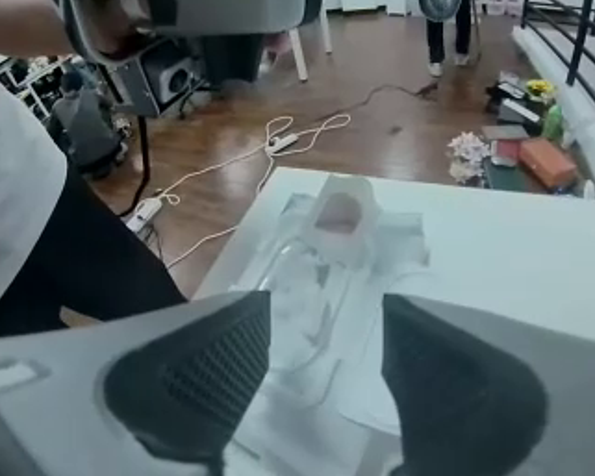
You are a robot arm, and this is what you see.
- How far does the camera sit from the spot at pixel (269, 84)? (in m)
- I'd say 2.221 m.
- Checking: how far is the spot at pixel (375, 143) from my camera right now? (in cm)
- Roughly 151.8 cm.
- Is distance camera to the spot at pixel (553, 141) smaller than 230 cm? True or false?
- True.
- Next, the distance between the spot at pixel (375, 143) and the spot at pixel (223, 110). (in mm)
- Estimated: 1306 mm.
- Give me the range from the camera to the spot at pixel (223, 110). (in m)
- 2.081 m, roughly.
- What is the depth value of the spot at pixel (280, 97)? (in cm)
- It's about 203.8 cm away.
